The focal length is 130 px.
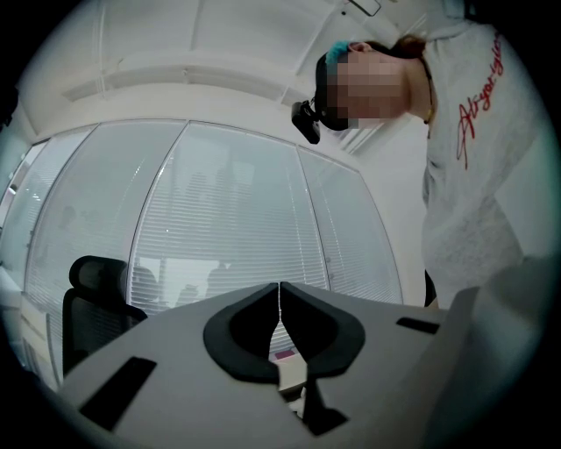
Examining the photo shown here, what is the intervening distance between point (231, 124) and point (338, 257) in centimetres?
146.2

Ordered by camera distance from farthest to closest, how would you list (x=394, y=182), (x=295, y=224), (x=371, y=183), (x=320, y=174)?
(x=371, y=183) → (x=394, y=182) → (x=320, y=174) → (x=295, y=224)

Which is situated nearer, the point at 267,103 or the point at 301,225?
the point at 301,225

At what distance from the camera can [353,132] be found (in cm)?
158.3

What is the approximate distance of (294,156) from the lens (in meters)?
1.20

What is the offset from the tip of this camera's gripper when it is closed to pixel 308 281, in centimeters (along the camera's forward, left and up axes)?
(63.2, -16.4, -29.8)

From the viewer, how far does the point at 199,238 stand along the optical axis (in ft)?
1.98

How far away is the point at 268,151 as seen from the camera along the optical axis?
1.08 m

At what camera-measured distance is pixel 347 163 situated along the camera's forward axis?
64.35 inches

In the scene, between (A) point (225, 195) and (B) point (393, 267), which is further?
(B) point (393, 267)

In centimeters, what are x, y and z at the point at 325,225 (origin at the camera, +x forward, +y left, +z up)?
(97.8, -34.7, -2.6)

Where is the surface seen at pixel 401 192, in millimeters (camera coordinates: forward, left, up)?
(1304, -1540, 380)

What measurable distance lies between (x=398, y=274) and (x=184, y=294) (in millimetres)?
1950

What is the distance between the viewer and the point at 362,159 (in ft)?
6.07

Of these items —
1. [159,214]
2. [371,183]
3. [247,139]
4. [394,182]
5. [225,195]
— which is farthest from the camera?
[371,183]

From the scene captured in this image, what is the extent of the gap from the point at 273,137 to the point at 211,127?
1.911 ft

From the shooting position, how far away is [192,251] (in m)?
0.56

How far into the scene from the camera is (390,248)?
1280mm

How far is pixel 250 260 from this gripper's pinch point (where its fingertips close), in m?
0.60

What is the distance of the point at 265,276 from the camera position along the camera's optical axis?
2.169ft

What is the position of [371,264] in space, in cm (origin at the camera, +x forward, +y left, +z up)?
(102.7, -82.1, -37.9)

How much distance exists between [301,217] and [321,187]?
43.7 cm

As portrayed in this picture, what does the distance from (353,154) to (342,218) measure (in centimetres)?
153.4

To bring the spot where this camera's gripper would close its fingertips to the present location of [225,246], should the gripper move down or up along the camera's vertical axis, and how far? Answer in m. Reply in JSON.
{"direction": "down", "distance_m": 0.072}

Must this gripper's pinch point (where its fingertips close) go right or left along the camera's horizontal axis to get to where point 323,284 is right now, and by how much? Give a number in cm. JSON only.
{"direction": "right", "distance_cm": 26.1}

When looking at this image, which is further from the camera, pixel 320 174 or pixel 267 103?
pixel 267 103

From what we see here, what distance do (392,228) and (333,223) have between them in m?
1.05
